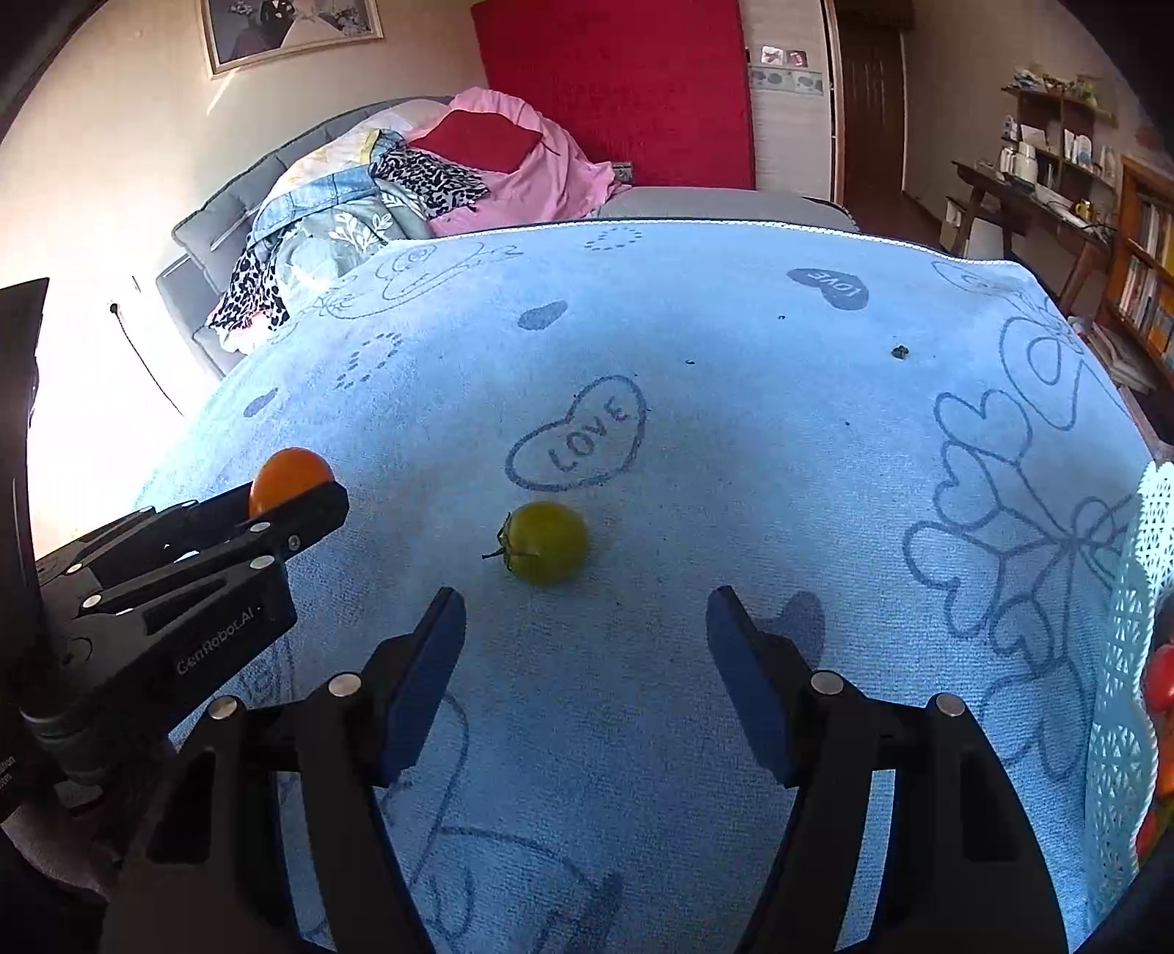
Suppose someone rolled the green tomato at (547, 541) directly at the orange at (287, 470). Would it head toward the right or left of the photo?
Left.
After a horizontal flip of the picture, would the orange at (287, 470) sit further to the left or right than the green tomato at (547, 541)?
Right.
